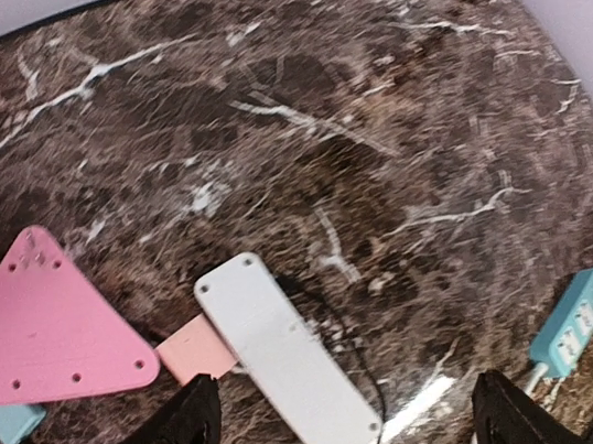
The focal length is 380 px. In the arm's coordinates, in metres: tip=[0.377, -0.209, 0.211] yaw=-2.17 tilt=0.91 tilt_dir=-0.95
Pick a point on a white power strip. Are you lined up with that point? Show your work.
White power strip: at (287, 354)
Where the gripper would land if lowered straight down: (254, 370)
Gap right in the picture ≈ 0.022 m
Gap up in the picture ≈ 0.011 m
Picture right, in the arm's axes = (cos(yaw), sin(yaw)) = (cos(-2.17), sin(-2.17)) = (-0.564, -0.826)
Picture up, in the arm's axes = (-sin(yaw), cos(yaw)) = (0.826, -0.564)
Move = gap right × picture right + gap up × picture up = 0.022 × (-0.564, -0.826) + 0.011 × (0.826, -0.564) = (-0.003, -0.024) m
New position = tip + move = (0.377, -0.209) + (-0.003, -0.024) = (0.374, -0.233) m
Distance to move = √((-0.003)² + (-0.024)²) = 0.024 m
Lined up (within 0.02 m)? 0.024 ≥ 0.02, so no
